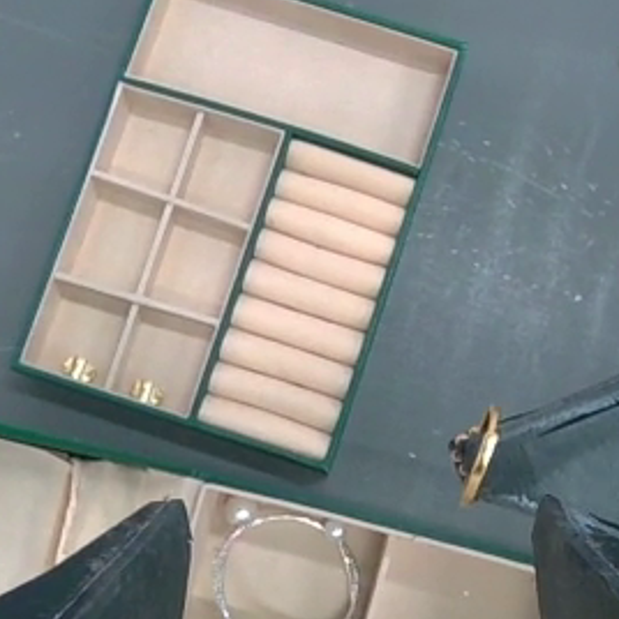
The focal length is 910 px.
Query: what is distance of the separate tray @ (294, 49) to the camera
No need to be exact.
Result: Its depth is about 45 cm.
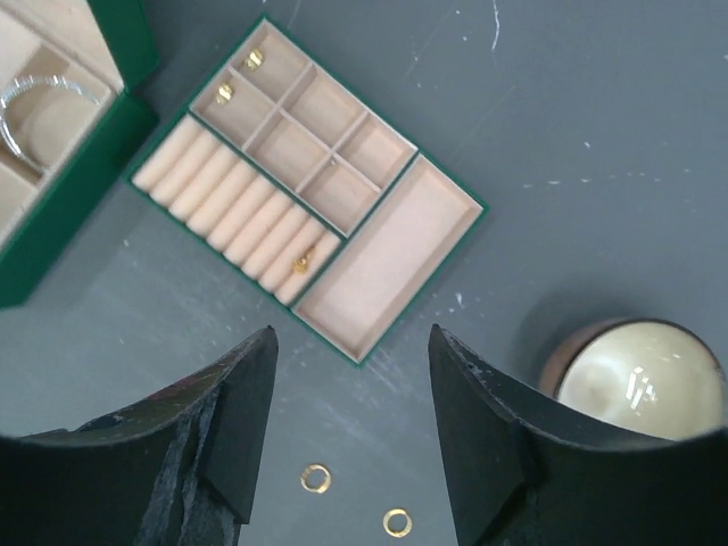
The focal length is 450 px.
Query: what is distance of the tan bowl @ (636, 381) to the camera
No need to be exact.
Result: Its depth is about 34 cm.
